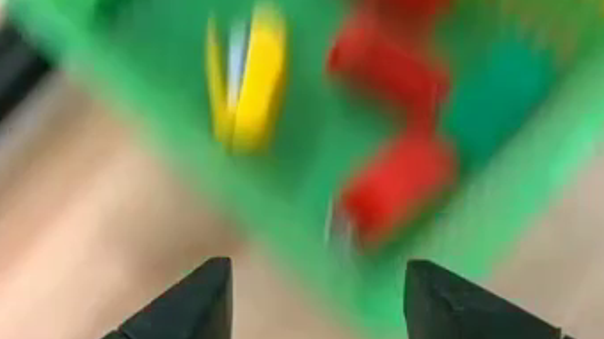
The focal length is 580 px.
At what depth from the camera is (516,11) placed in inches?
7.30

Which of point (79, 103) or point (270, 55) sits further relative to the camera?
point (79, 103)

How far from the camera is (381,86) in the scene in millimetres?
185

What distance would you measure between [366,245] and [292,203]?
0.028 m

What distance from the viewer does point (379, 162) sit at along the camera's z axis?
0.165 meters

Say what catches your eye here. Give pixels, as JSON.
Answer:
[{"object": "green basket", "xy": [475, 210]}]

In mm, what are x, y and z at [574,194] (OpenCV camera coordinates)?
(84, 8, 183)

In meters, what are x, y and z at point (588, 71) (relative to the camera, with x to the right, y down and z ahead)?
(0.079, -0.027, 0.165)

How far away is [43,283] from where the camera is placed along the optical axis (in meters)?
0.193

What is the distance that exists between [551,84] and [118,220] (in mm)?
148

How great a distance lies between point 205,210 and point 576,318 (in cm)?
12.1

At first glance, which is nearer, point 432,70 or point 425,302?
point 425,302

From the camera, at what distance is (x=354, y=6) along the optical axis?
196 mm

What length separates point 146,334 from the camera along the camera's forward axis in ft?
0.238

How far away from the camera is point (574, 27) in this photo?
0.173 metres

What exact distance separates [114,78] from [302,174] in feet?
0.230

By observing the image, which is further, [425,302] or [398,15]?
[398,15]

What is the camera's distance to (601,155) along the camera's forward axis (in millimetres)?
184
